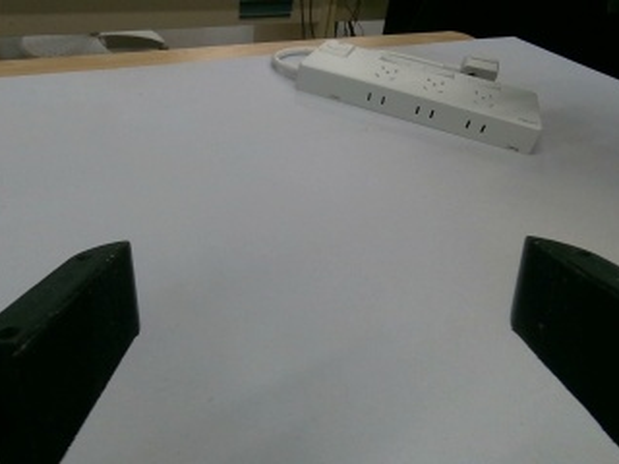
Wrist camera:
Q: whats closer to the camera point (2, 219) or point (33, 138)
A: point (2, 219)
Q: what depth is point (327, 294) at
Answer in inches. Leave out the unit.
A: 8.4
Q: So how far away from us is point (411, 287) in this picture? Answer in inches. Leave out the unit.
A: 8.9
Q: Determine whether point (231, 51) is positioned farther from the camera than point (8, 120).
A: Yes.
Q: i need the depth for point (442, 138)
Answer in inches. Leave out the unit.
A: 14.4
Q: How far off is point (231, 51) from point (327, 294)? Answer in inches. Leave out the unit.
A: 15.9
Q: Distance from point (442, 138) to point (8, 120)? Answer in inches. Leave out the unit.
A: 13.4
